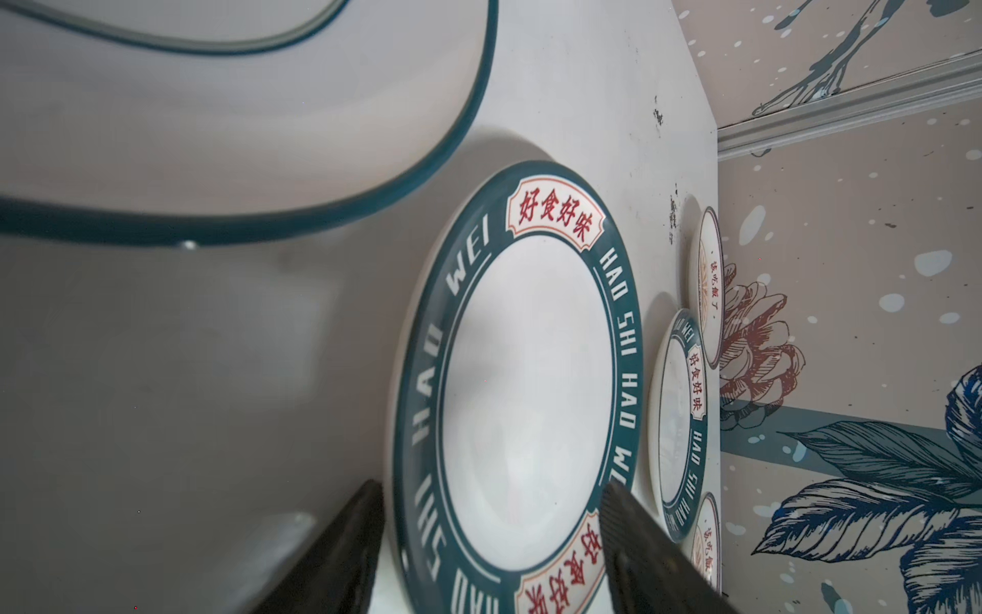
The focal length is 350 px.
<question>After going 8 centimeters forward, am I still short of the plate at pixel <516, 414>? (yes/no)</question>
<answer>no</answer>
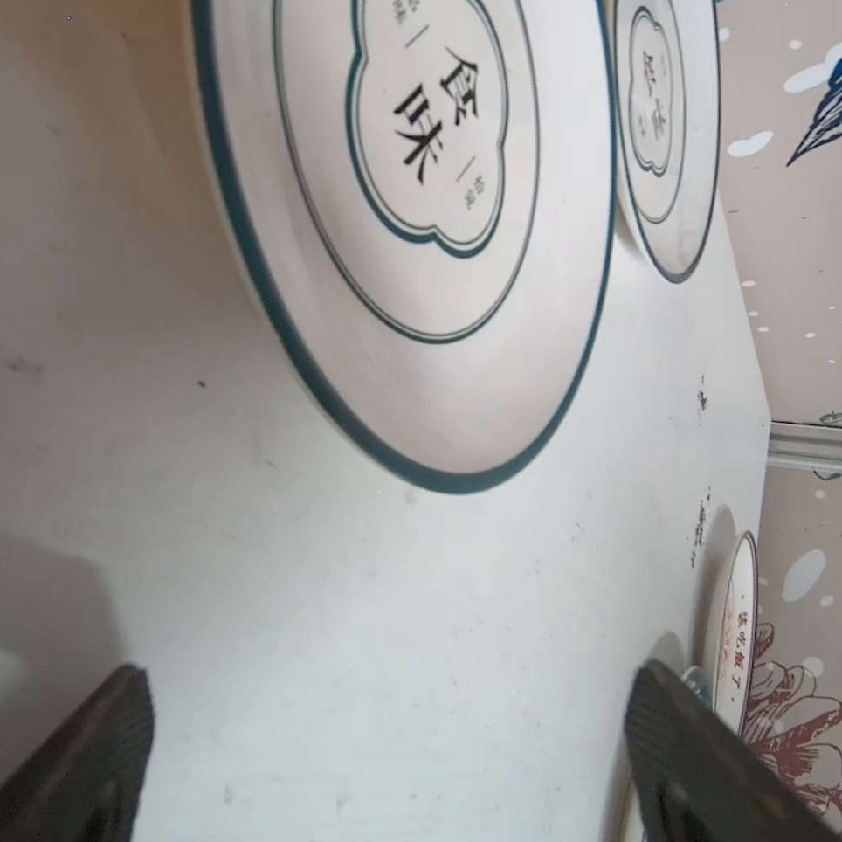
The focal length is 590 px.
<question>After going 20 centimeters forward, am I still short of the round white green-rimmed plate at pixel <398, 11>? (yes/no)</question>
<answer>no</answer>
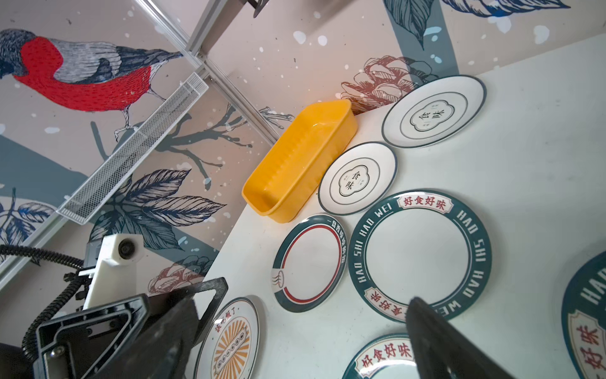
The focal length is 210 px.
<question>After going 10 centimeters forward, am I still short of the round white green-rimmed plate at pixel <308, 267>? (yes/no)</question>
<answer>yes</answer>
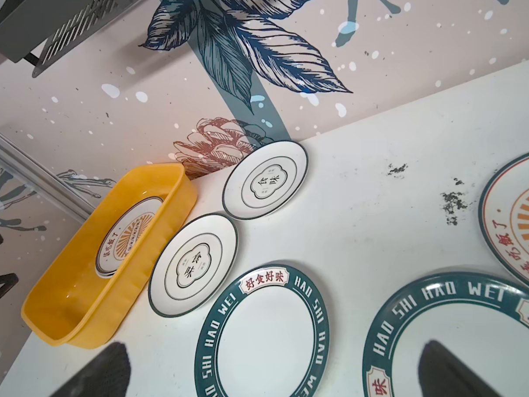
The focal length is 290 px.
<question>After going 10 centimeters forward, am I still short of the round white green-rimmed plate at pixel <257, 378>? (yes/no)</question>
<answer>yes</answer>
